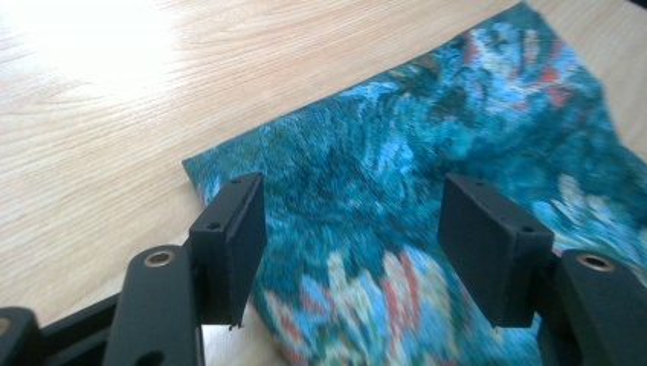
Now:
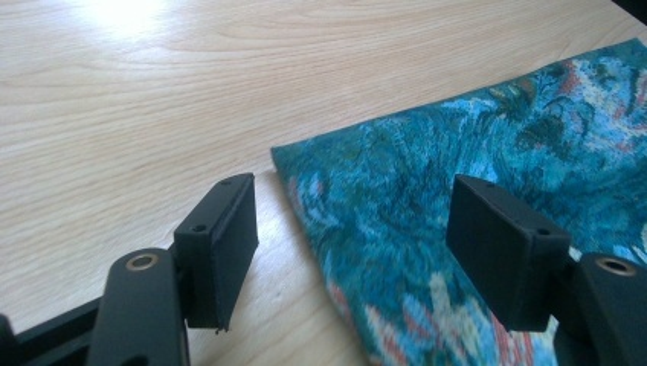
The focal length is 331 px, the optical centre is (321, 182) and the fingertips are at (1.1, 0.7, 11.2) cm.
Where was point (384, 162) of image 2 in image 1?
[281, 157]
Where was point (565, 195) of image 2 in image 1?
[477, 161]
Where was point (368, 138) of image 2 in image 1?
[266, 137]
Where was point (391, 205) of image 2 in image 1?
[298, 195]
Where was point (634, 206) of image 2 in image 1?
[545, 161]
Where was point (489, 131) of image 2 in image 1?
[394, 112]
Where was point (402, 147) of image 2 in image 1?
[299, 140]
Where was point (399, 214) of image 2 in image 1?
[308, 203]
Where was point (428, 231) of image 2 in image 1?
[338, 214]
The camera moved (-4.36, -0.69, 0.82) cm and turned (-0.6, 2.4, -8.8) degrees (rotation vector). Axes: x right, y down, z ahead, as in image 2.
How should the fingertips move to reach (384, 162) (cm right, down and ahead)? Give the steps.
Match in image 1: (281, 157)
Lens distortion: small
With the camera's turn undone = (281, 157) rotated by (0.6, -2.4, 8.8) degrees = (271, 146)
Disparity in x = 271 - 384 = -113 px
Pixels from centre = 271 - 321 = -50 px
Depth = (focal length * move right - pixels from centre * move ahead) / disparity = (331 * (-4.36) - (-50) * 0.82) / (-113) = (-1443.16 - (-41)) / (-113) = -1402.16 / (-113) = 12.4 cm
Right of the camera = (x - centre x) * depth / focal length = (384 - 321) * 12.4 / 331 = 2.4 cm
Down from the camera = (y - centre y) * depth / focal length = (162 - 182) * 12.4 / 331 = -0.7 cm
From the fingertips = (right, down, depth) - fingertips = (2.4, -0.7, 12.4) - (1.1, 0.7, 11.2) = (1.3, -1.4, 1.2) cm
Would closing now pinch that exact spot? no
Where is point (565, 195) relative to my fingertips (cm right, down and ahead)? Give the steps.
Match in image 1: (477, 161)
Lens distortion: small
With the camera's turn undone = (477, 161) rotated by (0.6, -2.4, 8.8) degrees = (462, 181)
Disparity in x = 462 - 565 = -103 px
Pixels from centre = 462 - 321 = 141 px
Depth = (focal length * move right - pixels from centre * move ahead) / disparity = (331 * (-4.36) - 141 * 0.82) / (-103) = (-1443.16 - 115.62) / (-103) = -1558.78 / (-103) = 15.1 cm
Right of the camera = (x - centre x) * depth / focal length = (565 - 321) * 15.1 / 331 = 11.1 cm
Down from the camera = (y - centre y) * depth / focal length = (195 - 182) * 15.1 / 331 = 0.6 cm
From the fingertips = (right, down, depth) - fingertips = (11.1, 0.6, 15.1) - (1.1, 0.7, 11.2) = (10.0, -0.1, 3.9) cm
Would closing now pinch that exact spot? no
